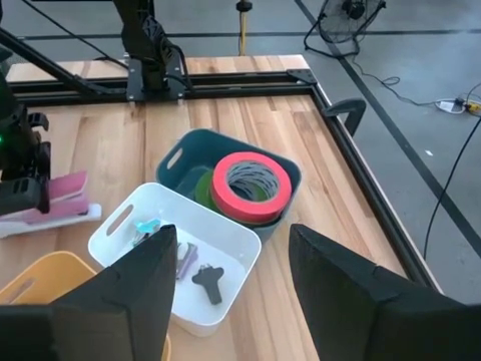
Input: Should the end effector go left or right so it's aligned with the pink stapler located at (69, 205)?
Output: I'm going with left.
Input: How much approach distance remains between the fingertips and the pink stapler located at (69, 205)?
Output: About 33.7 centimetres along the axis.
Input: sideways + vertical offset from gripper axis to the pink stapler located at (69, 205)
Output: It's 21.1 centimetres left and 14.2 centimetres down in the gripper's frame.
